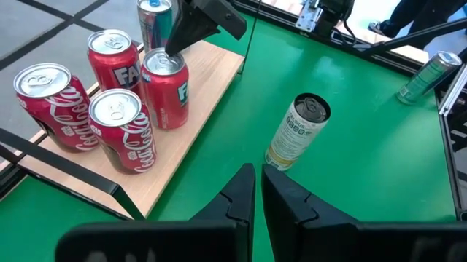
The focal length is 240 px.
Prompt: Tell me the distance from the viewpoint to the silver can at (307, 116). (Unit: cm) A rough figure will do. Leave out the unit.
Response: 32

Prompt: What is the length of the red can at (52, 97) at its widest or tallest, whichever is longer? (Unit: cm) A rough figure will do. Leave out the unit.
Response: 12

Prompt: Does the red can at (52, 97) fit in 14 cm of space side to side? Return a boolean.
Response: true

